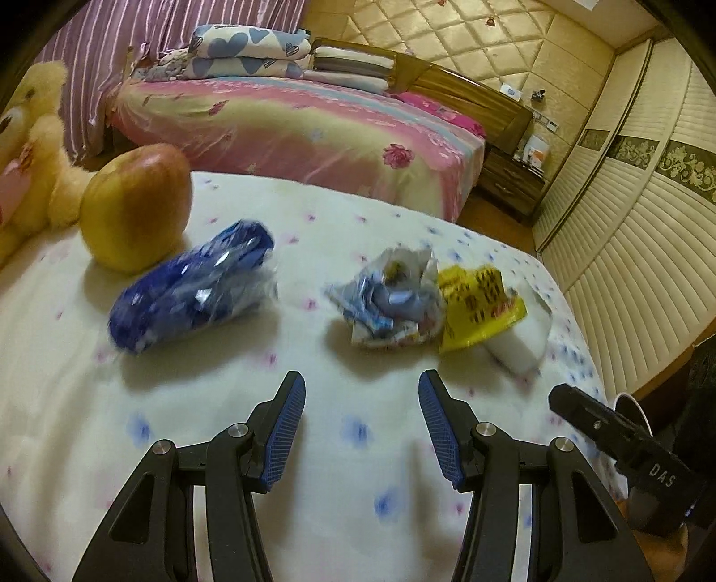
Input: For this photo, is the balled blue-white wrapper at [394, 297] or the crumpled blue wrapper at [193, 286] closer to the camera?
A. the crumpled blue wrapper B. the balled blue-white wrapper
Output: A. the crumpled blue wrapper
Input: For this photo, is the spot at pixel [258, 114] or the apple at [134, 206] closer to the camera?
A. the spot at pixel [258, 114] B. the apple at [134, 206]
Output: B. the apple at [134, 206]
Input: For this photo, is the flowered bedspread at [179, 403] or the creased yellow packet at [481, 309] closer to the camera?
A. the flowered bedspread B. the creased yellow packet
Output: A. the flowered bedspread
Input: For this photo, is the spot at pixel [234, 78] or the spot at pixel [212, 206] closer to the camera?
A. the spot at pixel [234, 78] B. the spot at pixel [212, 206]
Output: B. the spot at pixel [212, 206]
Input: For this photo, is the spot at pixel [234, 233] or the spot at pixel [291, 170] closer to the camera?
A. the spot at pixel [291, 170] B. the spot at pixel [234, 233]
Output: B. the spot at pixel [234, 233]
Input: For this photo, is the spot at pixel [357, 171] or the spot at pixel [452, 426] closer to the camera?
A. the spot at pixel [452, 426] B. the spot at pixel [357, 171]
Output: A. the spot at pixel [452, 426]
